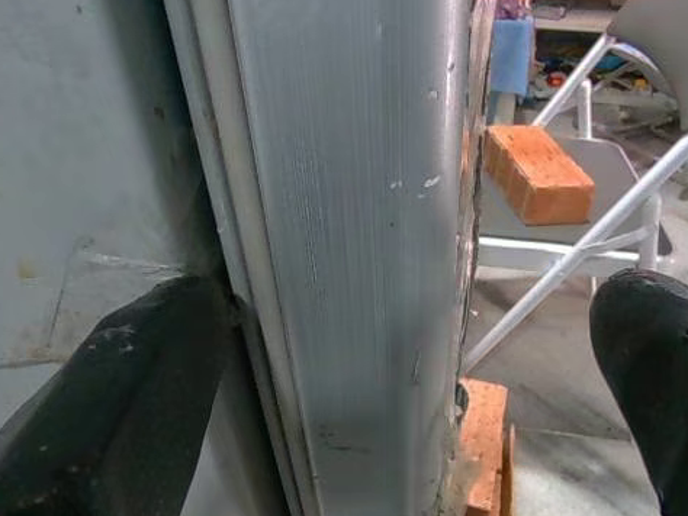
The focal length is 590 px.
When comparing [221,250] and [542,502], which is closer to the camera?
[221,250]

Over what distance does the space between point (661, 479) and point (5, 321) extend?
11.1 cm

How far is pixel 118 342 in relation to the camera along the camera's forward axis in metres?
0.075

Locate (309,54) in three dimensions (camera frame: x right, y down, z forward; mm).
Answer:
(-4, -26, 76)

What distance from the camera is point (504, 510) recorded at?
2.744 ft

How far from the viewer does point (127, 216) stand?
9.4cm

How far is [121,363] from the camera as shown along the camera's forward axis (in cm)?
7.2

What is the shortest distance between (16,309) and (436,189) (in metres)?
0.077

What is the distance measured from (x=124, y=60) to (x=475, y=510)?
746 millimetres

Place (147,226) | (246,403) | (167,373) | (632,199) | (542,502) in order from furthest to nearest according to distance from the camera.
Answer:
(542,502) → (632,199) → (246,403) → (147,226) → (167,373)

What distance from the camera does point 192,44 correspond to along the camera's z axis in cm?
7.8

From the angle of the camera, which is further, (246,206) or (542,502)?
(542,502)

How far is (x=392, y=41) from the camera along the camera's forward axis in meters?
0.080

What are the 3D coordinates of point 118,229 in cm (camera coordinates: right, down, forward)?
(-3.6, -0.4, 9.5)

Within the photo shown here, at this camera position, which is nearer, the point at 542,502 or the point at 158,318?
the point at 158,318

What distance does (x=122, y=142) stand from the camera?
0.282 feet

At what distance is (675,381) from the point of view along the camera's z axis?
7.3cm

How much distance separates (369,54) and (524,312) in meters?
0.801

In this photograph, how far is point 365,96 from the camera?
0.076 meters

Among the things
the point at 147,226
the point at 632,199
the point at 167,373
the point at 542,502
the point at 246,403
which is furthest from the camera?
the point at 542,502

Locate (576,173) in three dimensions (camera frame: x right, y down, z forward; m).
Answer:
(0.333, -0.121, 0.830)

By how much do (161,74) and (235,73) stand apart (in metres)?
0.012

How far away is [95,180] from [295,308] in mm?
37
